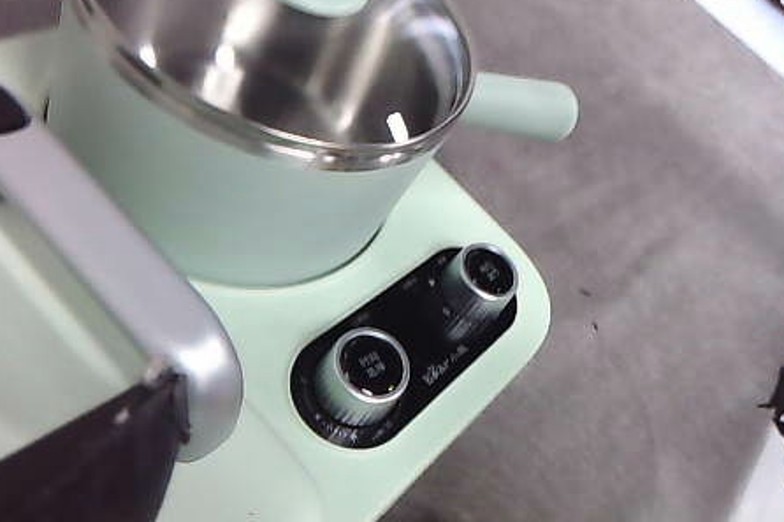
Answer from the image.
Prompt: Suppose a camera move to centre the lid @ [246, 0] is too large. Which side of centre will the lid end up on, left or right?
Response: right

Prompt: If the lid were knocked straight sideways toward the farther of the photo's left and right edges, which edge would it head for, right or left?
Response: right

